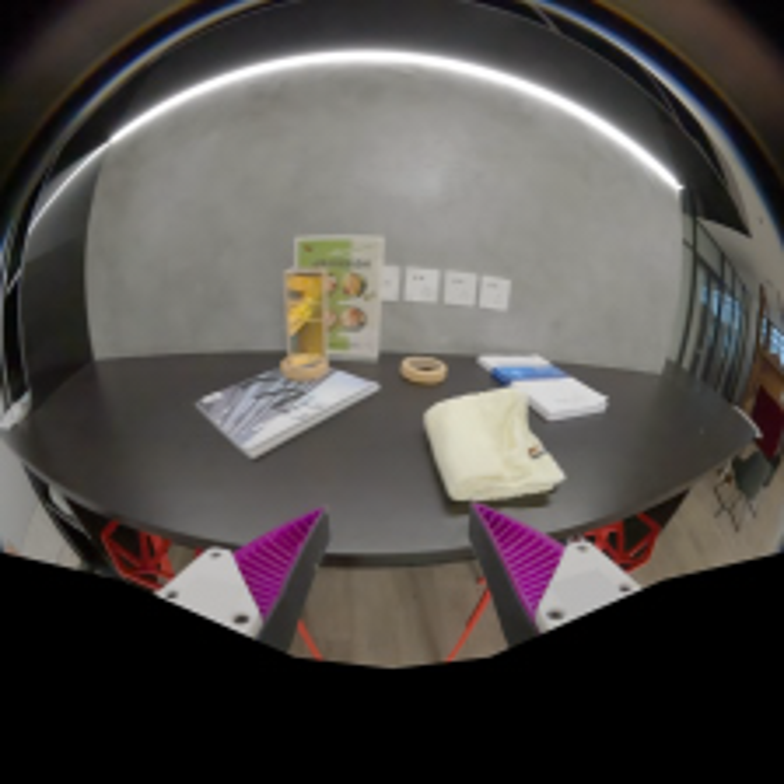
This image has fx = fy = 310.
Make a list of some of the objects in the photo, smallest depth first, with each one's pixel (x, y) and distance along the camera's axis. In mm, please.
1. cream folded towel: [484, 446], 392 mm
2. gray magazine: [264, 411], 506 mm
3. blue and white book: [554, 393], 617 mm
4. green and white poster: [351, 264], 674 mm
5. tan tape roll: [418, 369], 723 mm
6. white wall socket: [390, 274], 741 mm
7. white wall socket: [421, 285], 759 mm
8. white wall socket: [460, 288], 770 mm
9. white wall socket: [495, 292], 781 mm

